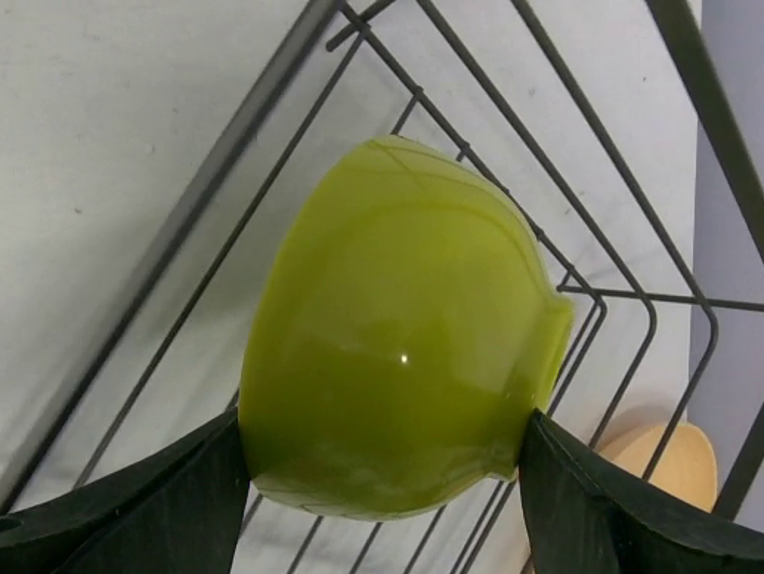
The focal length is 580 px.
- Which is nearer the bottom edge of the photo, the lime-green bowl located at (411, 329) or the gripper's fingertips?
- the gripper's fingertips
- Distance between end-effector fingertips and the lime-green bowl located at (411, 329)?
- around 0.038 meters
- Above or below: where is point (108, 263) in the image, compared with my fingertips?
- above
